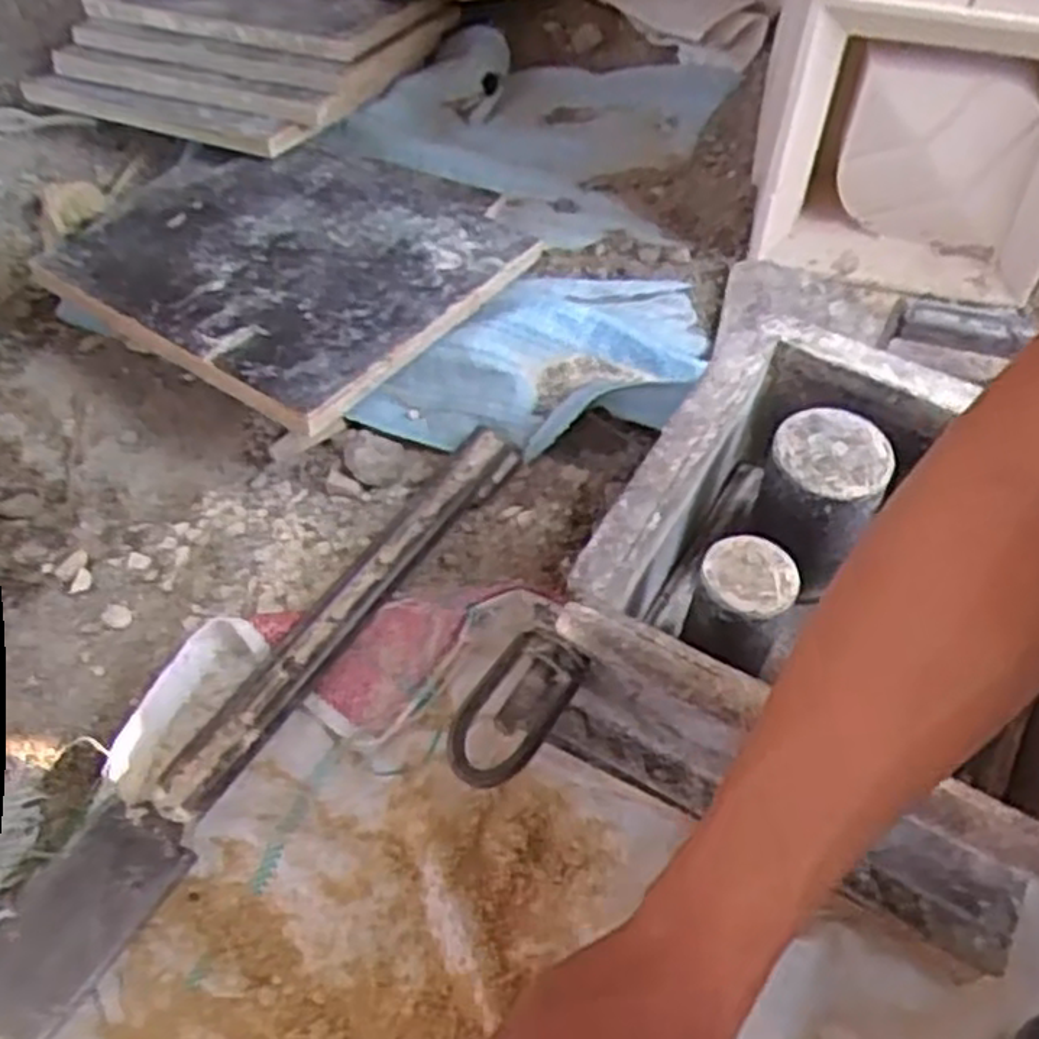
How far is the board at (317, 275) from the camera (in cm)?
70.2
